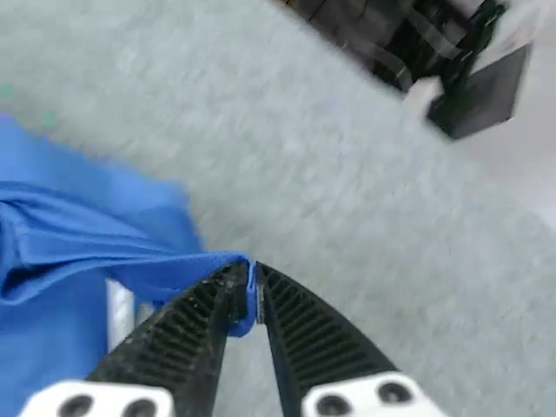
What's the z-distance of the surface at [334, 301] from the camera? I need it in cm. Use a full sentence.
Along the camera's viewing axis, the surface at [334, 301] is 30.5 cm out.
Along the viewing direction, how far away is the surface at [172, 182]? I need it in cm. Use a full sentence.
The surface at [172, 182] sits 28.1 cm from the camera.
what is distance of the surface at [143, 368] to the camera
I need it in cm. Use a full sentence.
From where the picture was taken, the surface at [143, 368] is about 8.3 cm away.
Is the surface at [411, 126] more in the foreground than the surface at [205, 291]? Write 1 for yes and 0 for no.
0
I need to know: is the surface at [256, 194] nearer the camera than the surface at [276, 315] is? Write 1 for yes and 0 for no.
0
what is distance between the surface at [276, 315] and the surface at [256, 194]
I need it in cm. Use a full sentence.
The vector from the surface at [276, 315] to the surface at [256, 194] has a length of 19.9 cm.
